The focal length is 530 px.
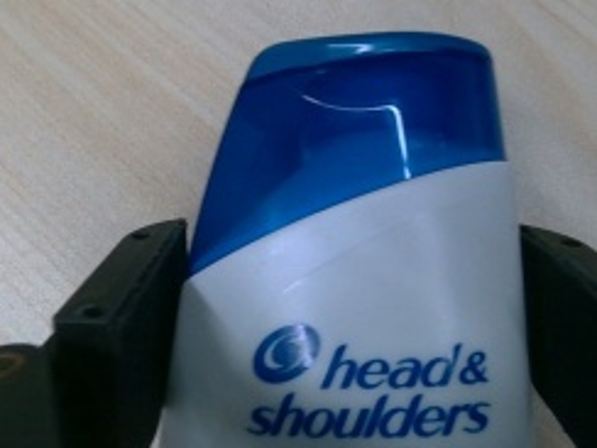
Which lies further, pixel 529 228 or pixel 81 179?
pixel 81 179

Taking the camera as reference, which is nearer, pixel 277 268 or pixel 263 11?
pixel 277 268

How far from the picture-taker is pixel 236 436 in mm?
65

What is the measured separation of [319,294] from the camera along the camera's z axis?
6.4 centimetres

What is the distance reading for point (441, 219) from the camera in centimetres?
6.5

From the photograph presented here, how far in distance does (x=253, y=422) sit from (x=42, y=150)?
80mm

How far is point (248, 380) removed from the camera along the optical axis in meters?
0.065

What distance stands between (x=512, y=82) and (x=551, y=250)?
50mm

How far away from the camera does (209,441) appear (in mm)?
67

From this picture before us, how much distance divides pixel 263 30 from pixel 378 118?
0.060m

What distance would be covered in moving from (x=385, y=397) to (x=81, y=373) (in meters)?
0.039

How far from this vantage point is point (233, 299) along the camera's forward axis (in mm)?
68

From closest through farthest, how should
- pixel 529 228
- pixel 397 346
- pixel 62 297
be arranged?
pixel 397 346 < pixel 529 228 < pixel 62 297

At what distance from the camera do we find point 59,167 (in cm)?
11.3

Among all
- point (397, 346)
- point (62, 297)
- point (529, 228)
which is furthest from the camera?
point (62, 297)

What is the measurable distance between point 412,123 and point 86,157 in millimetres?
76

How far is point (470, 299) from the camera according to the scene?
64 millimetres

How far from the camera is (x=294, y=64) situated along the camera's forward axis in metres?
0.071

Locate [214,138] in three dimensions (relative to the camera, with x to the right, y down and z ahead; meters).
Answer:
(-0.018, -0.018, 0.113)

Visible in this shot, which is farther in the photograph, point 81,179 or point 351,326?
point 81,179

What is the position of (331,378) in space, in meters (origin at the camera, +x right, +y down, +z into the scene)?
(0.004, 0.020, 0.069)

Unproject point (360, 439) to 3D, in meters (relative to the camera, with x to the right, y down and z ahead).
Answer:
(0.008, 0.029, 0.073)
